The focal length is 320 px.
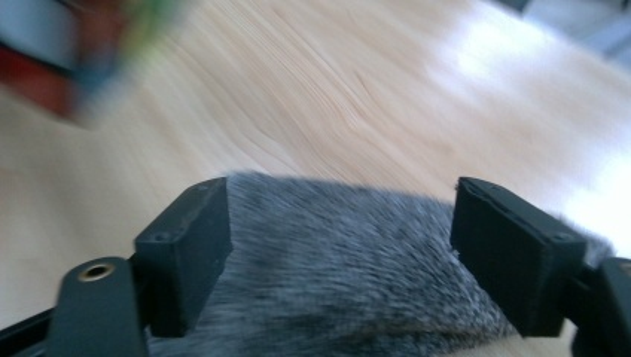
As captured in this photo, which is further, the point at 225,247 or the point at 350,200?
the point at 350,200

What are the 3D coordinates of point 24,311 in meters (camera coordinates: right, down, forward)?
(-0.114, 0.052, 0.126)

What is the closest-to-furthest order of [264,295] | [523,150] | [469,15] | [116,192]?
[264,295], [116,192], [523,150], [469,15]

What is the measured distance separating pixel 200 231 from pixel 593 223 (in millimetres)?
218

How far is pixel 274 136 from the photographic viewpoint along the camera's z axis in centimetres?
20.1

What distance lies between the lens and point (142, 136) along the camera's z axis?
18.9 cm

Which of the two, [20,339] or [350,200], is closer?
[20,339]

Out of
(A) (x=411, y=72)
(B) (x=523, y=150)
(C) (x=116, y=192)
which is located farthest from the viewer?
(A) (x=411, y=72)

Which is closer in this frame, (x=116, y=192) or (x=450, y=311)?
(x=450, y=311)

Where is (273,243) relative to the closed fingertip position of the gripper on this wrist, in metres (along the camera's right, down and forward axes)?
(-0.028, 0.024, 0.039)

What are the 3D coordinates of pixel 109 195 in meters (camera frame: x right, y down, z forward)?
(-0.103, 0.009, 0.162)

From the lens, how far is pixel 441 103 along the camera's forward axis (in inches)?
9.49

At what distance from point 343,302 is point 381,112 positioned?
0.142 metres

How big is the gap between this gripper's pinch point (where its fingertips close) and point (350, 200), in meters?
0.063

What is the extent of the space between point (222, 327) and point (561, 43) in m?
0.402

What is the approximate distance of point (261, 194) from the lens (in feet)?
0.560

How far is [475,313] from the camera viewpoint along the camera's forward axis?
132 mm

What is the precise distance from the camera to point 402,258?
153 millimetres

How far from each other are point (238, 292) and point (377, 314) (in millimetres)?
55

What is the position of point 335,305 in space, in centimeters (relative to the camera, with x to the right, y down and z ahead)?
(0.8, 5.0, 12.7)

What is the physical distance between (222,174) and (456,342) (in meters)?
0.135

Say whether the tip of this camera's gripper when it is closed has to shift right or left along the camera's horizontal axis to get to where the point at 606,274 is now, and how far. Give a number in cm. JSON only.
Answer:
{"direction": "right", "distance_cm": 4.4}

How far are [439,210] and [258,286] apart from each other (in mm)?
105

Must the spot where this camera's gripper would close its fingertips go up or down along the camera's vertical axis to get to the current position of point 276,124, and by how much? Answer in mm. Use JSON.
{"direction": "up", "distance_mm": 41}

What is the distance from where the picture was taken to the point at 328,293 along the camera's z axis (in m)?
0.131

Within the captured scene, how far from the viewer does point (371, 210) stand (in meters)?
0.171

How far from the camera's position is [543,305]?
67 mm
